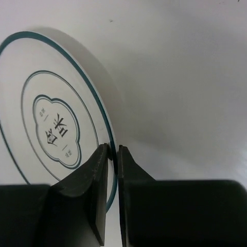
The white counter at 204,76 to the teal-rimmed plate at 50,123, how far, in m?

~0.153 m

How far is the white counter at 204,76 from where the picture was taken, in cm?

It's 11.6 cm away.

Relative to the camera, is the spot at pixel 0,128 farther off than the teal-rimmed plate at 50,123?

yes

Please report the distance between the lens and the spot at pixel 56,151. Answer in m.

Maybe 0.215 m.

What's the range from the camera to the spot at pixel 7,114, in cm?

Depth: 24.8 cm.

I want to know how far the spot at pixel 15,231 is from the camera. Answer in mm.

It's roughly 29 mm from the lens.

